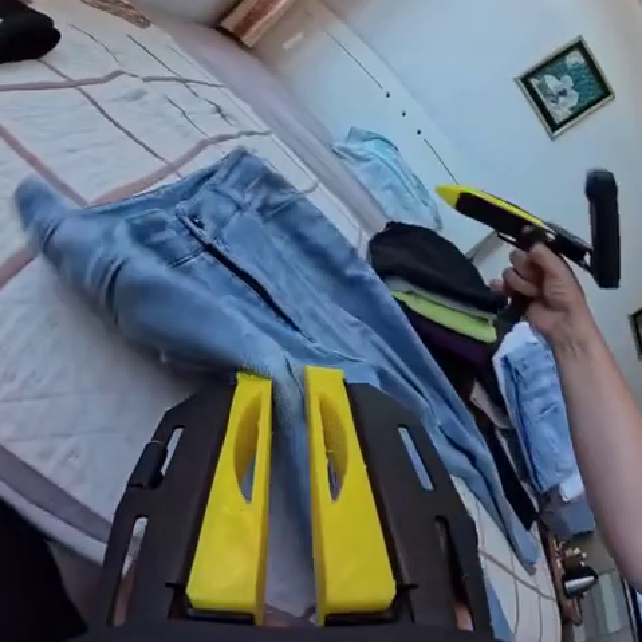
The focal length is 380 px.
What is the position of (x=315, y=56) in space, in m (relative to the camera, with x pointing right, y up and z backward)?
(0.011, 1.643, -2.046)

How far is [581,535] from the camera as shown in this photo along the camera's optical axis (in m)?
3.073

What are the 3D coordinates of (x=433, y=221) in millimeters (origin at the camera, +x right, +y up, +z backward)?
(723, 642, -2345)

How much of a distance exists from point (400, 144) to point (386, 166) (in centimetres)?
45.3

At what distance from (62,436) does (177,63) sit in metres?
0.949

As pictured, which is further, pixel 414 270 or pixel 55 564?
pixel 414 270

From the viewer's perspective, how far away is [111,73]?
1.614 feet

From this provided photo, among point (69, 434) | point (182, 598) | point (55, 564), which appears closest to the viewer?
point (182, 598)

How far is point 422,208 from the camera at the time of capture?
2138 mm

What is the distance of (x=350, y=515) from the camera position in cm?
7.2

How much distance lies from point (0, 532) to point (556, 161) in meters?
3.203

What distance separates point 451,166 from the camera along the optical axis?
7.831 feet

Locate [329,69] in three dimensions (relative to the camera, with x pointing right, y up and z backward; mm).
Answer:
(89, 1572, -2085)

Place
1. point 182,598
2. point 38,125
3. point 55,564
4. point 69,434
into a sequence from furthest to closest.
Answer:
1. point 38,125
2. point 55,564
3. point 69,434
4. point 182,598

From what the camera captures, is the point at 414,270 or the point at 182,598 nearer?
the point at 182,598

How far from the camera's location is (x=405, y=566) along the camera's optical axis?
62 mm

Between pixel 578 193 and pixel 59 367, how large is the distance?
3.247 meters

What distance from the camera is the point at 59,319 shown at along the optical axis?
22.2 cm

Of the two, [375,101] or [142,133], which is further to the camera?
[375,101]

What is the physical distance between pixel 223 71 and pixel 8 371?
128.6 cm

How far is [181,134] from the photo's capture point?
0.549 m

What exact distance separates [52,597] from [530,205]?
307.8 centimetres

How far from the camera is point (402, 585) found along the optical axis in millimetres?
59
